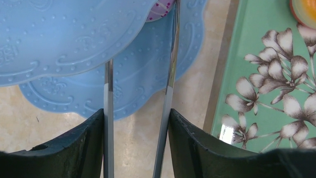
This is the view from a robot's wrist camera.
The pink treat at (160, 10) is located 9.9 cm from the end effector's fingertips.
